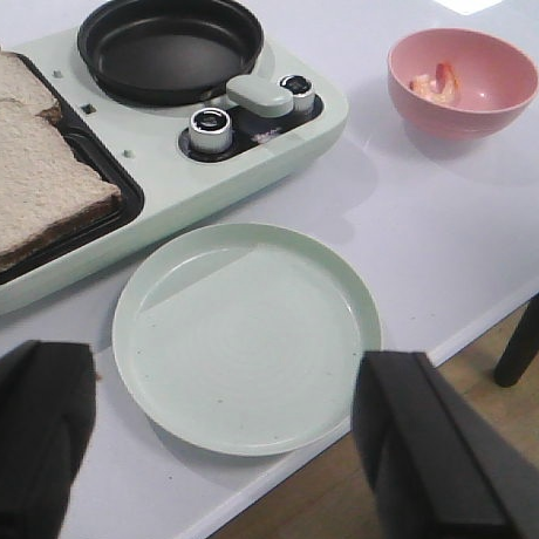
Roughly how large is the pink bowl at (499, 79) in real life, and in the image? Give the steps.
True span: about 13.2 cm
Edges: (389, 83), (538, 83)
Span in pixels = 538 - 389 = 149 px
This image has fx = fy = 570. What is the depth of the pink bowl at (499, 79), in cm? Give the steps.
Depth = focal length * true span / span in pixels = 570 * 13.2 / 149 = 50.5 cm
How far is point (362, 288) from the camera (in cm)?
41.6
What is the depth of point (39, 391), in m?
0.10
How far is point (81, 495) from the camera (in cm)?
34.3
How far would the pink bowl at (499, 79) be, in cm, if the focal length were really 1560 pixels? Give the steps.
Depth = focal length * true span / span in pixels = 1560 * 13.2 / 149 = 138.2 cm
